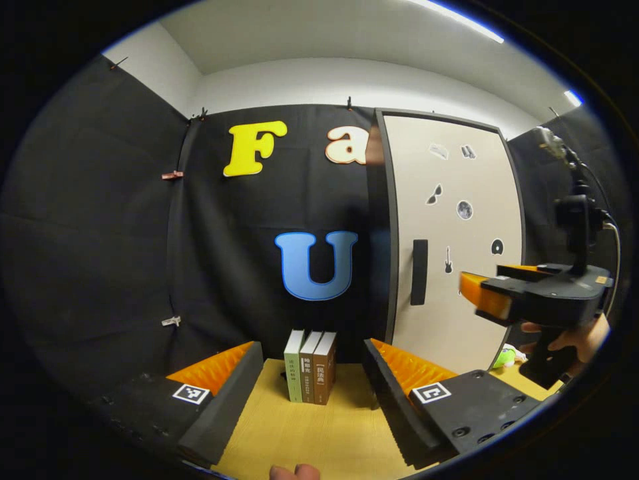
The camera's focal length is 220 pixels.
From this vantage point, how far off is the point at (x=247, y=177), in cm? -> 84.4 cm
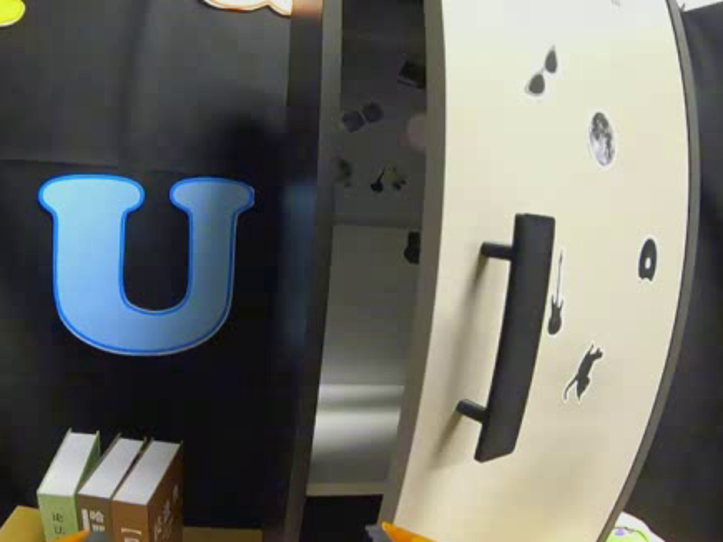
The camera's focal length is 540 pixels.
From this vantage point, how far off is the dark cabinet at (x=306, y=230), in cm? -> 41.8 cm
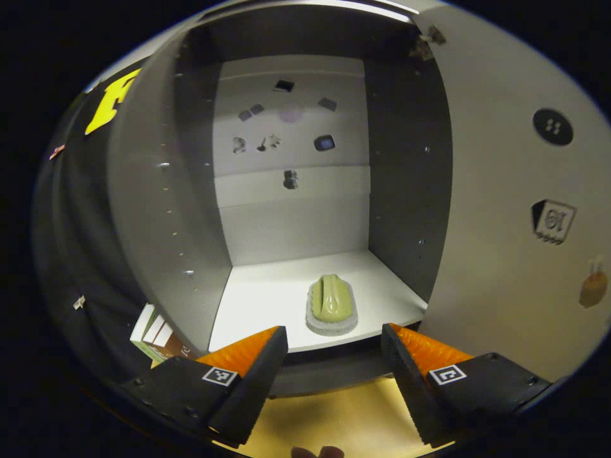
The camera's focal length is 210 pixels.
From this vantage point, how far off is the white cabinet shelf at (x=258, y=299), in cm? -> 35.4 cm
